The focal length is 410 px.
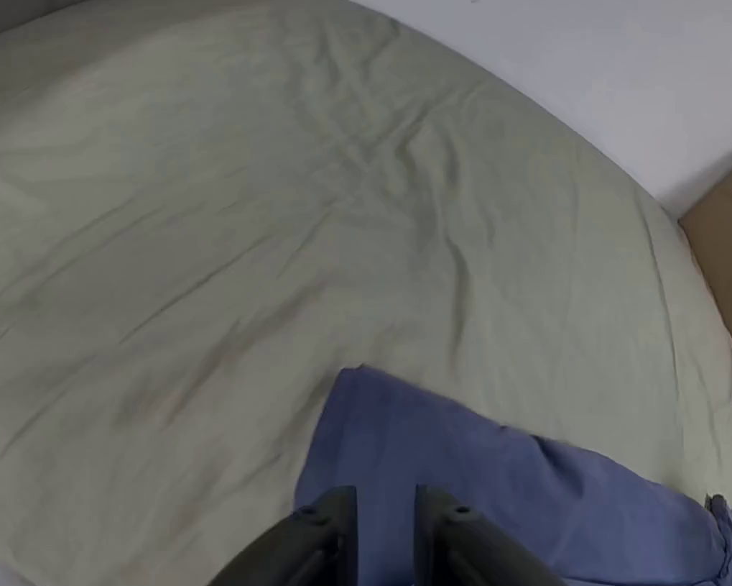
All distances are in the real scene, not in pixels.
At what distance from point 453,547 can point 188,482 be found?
0.495 feet

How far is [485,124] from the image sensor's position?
2.116ft

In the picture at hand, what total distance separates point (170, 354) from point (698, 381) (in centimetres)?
68.3

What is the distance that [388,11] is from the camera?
912 millimetres

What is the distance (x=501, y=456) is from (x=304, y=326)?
157 millimetres

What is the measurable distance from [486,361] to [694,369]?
45.8 centimetres

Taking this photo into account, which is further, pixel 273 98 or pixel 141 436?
pixel 273 98

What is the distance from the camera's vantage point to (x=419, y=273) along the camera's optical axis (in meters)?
0.34

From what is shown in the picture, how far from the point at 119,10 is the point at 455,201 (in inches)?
22.51

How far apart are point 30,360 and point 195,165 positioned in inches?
7.82

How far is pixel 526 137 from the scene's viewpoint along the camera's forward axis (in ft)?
2.32

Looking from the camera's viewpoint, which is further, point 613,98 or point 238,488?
point 613,98

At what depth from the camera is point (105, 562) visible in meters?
0.13

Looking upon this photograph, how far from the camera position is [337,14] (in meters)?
0.75

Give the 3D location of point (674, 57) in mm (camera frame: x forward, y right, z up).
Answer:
(762, 801, 645)

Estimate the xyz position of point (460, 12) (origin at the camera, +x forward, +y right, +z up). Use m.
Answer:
(0.874, 0.231, 0.721)

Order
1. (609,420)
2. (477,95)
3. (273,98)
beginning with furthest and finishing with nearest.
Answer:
1. (477,95)
2. (273,98)
3. (609,420)

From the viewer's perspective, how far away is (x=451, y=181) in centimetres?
45.6

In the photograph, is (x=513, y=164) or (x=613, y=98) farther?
(x=613, y=98)

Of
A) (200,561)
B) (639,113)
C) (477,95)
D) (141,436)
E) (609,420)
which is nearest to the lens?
(200,561)

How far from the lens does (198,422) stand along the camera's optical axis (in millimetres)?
193

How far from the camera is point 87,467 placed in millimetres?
155

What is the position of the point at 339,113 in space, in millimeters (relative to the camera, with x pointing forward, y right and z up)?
(450, -32, 210)
